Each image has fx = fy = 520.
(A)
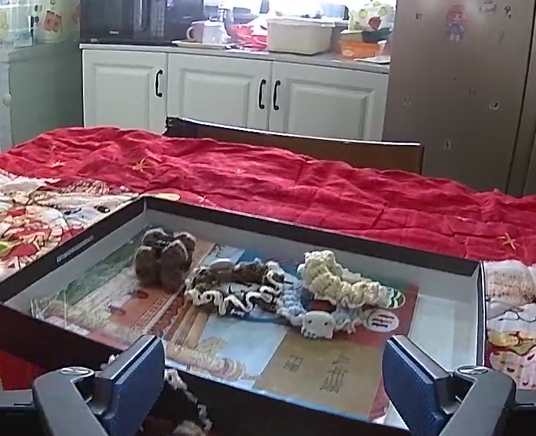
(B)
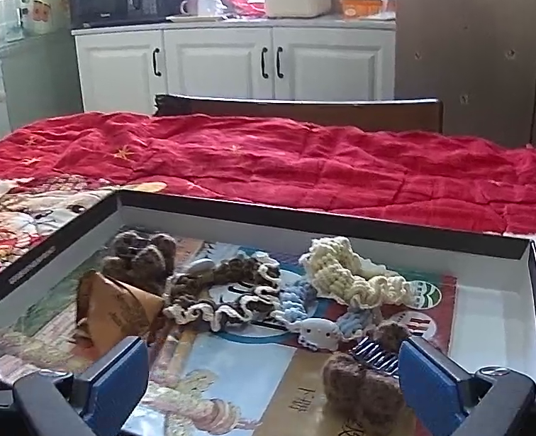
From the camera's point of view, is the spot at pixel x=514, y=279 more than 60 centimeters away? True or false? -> False.
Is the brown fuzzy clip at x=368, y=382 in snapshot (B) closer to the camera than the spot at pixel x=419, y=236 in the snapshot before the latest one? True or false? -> True.
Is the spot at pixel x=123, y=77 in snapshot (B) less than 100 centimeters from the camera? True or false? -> False.
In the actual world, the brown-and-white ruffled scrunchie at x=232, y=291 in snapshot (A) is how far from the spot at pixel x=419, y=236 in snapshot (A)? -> Roughly 22.7 centimeters.
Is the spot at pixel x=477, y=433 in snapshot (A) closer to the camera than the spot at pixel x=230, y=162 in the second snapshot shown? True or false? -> True.
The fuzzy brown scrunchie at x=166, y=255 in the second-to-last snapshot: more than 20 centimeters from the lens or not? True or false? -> True.
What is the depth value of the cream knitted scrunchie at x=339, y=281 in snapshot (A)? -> Roughly 37.0 centimeters.
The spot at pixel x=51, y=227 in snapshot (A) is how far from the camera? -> Roughly 50.8 centimeters.
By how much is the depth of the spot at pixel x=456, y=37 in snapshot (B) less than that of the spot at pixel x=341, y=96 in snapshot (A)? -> 59.5 centimeters.
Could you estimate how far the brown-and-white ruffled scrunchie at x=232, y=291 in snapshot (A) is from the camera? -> Roughly 41.1 centimeters.
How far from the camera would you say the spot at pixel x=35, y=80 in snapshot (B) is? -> Roughly 204.6 centimeters.
